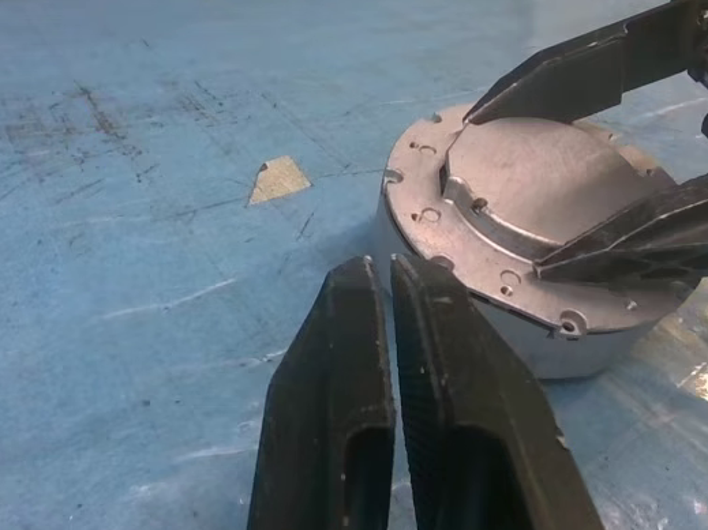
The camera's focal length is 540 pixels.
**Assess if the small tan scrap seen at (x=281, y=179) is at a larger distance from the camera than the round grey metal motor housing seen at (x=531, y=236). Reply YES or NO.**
YES.

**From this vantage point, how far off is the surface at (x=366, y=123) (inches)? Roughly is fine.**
10 inches.

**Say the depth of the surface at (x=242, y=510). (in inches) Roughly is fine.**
5 inches.

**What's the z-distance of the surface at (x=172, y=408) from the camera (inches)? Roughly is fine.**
5 inches.

